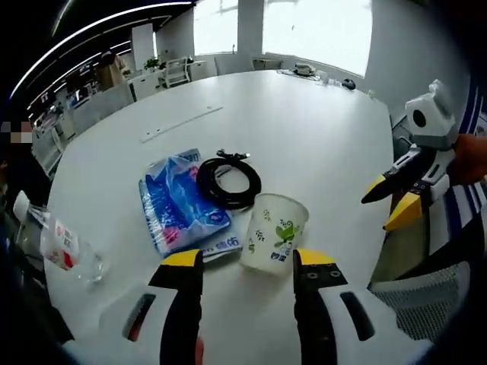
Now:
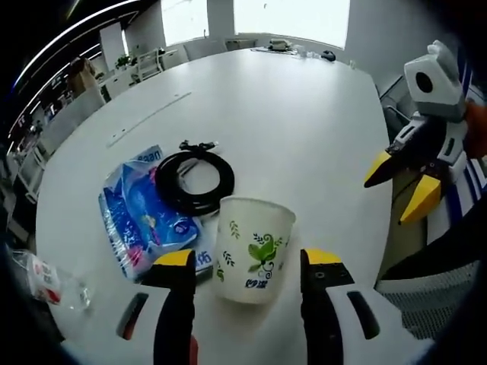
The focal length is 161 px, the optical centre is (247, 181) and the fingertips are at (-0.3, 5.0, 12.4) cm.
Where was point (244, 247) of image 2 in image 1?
[272, 228]
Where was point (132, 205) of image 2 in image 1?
[175, 192]
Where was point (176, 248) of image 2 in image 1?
[211, 231]
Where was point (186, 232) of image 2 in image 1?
[220, 220]
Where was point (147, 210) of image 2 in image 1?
[187, 199]
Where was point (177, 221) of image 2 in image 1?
[213, 211]
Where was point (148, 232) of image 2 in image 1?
[189, 215]
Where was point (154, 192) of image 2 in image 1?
[194, 186]
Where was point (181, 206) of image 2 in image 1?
[217, 200]
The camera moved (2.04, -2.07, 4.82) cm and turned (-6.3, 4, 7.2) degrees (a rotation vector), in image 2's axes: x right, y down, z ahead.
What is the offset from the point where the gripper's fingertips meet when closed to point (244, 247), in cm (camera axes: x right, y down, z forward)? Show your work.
Same point in image 1: (272, 228)
Lens distortion: small
With the camera's turn undone = (272, 228) rotated by (6.3, -4, -7.2) degrees = (265, 206)
Disparity in y = 206 − 247 = -41 px
Pixels from centre = 206 − 181 = 25 px
Depth = (focal length × move down − pixels from centre × move ahead) / disparity = (161 × (-2.07) − 25 × 4.82) / (-41) = (-333.27 − 120.5) / (-41) = -453.77 / (-41) = 11.1 cm
Right of the camera ≈ -0.3 cm
Down from the camera ≈ 4.8 cm
Offset = (right, down, depth) − fingertips = (-0.3, 4.8, 11.1) − (-0.3, 5.0, 12.4) = (0.0, -0.2, -1.3) cm
Is that point where the fingertips would close? yes
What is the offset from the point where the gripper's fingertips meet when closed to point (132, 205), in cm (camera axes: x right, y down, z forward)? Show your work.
Same point in image 1: (175, 192)
Lens distortion: too large to triangulate
Depth ≈ 14.6 cm
Right of the camera ≈ -13.0 cm
Down from the camera ≈ 2.7 cm
Offset = (right, down, depth) − fingertips = (-13.0, 2.7, 14.6) − (-0.3, 5.0, 12.4) = (-12.7, -2.3, 2.2) cm
Is that point where the fingertips would close? no
